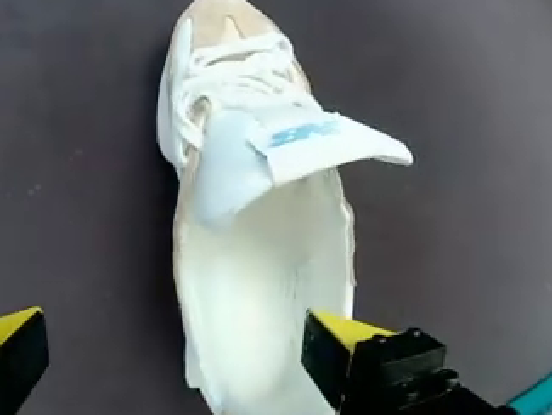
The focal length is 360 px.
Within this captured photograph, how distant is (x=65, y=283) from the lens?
0.223 metres

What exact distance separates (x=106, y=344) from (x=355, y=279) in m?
0.192

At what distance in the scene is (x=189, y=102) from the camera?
157mm

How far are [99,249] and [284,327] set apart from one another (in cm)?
14.3

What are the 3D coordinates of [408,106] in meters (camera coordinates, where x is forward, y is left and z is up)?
(0.305, -0.125, 0.087)

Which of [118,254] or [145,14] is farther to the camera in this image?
[145,14]

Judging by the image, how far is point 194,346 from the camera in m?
0.160

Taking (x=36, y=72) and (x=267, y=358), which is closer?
(x=267, y=358)

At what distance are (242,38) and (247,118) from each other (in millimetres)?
89

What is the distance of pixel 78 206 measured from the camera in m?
0.231

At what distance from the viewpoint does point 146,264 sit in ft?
0.783

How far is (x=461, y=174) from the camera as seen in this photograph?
0.310 meters

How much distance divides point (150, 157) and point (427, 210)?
0.233 metres

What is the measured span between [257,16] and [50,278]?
23.6cm

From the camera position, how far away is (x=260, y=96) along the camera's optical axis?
0.171 m

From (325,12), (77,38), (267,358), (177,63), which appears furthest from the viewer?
(325,12)

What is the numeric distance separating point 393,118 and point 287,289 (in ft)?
0.627

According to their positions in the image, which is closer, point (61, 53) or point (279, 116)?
point (279, 116)

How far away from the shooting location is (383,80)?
0.991 ft

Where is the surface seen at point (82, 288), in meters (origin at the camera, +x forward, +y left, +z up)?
(0.226, 0.135, -0.061)

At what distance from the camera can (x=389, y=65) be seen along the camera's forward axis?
1.007 feet

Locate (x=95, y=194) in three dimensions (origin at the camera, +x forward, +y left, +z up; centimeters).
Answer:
(23.5, 12.8, 0.8)

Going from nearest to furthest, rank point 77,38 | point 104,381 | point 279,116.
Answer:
1. point 279,116
2. point 104,381
3. point 77,38
